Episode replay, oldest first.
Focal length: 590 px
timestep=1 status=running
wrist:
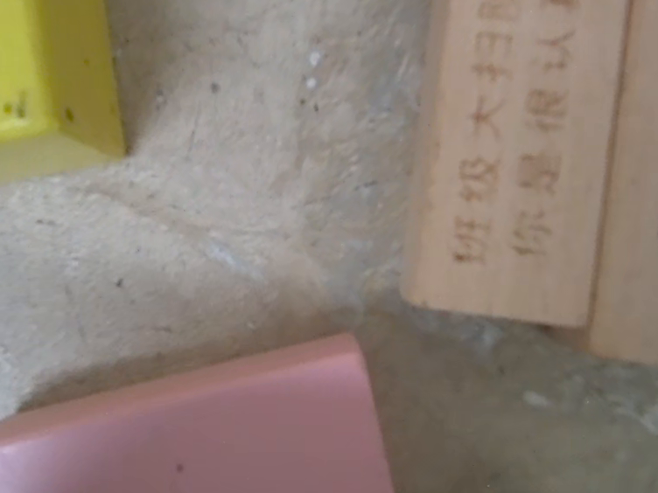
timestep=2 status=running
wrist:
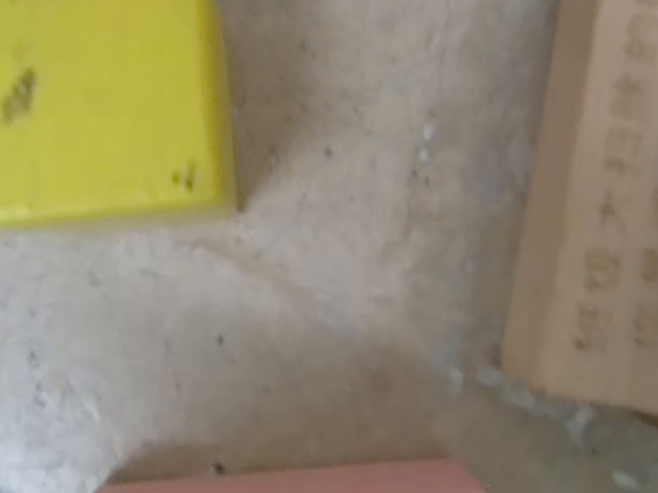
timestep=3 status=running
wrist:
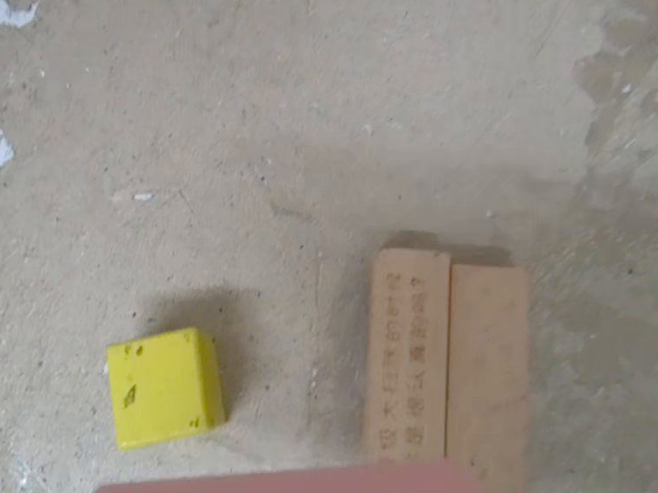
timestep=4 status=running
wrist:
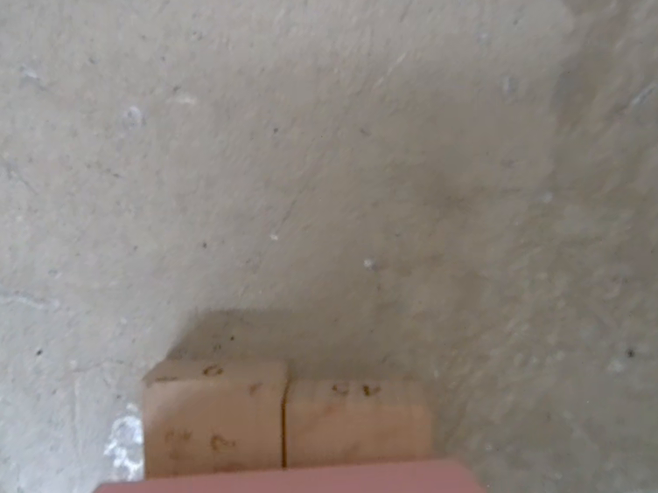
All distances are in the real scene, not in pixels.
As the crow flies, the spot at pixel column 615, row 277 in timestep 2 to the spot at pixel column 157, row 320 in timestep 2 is 7.0 cm.
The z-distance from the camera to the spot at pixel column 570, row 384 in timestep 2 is 8.8 cm.
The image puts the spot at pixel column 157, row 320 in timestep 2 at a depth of 9.7 cm.
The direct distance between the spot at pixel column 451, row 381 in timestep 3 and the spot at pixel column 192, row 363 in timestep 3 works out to 8.0 cm.
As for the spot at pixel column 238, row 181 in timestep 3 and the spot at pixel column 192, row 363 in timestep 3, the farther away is the spot at pixel column 238, row 181 in timestep 3.
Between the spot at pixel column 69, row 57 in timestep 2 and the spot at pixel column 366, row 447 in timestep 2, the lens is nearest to the spot at pixel column 69, row 57 in timestep 2.
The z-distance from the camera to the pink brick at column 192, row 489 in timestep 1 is 8.3 cm.
